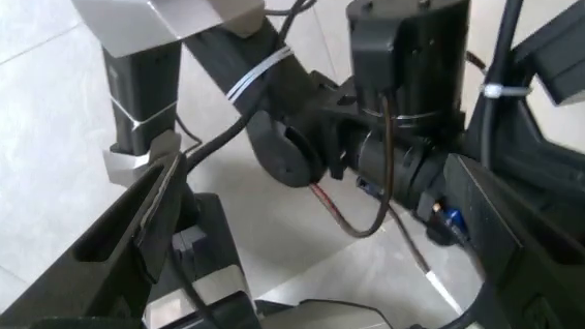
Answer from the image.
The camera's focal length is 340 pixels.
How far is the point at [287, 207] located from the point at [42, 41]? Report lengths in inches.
The direct distance between the point at [287, 207] and the point at [42, 41] works out to 24.0 inches.

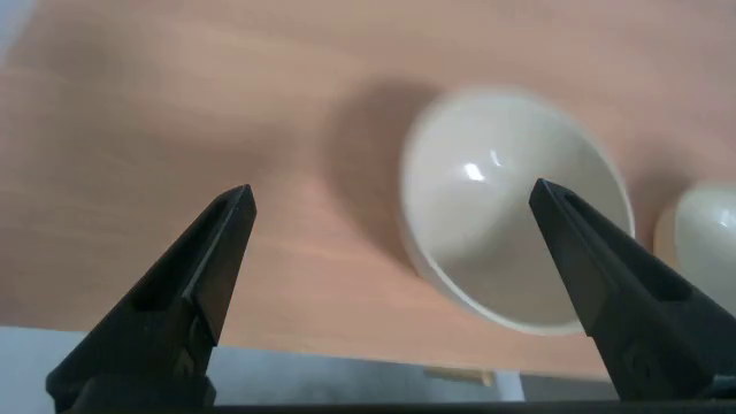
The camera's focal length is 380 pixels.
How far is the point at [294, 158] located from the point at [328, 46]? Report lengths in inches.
The direct distance between the point at [294, 158] and the point at [328, 46] works out to 3.9 inches.

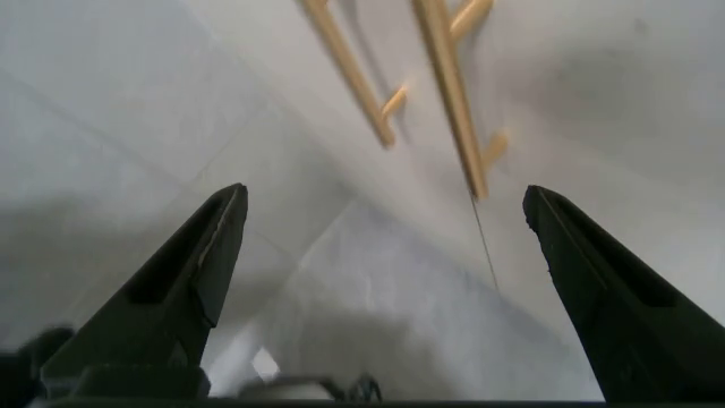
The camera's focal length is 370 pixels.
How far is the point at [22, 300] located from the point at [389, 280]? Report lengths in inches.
The direct distance between the point at [22, 300] and the point at [389, 280] works out to 24.9 inches.

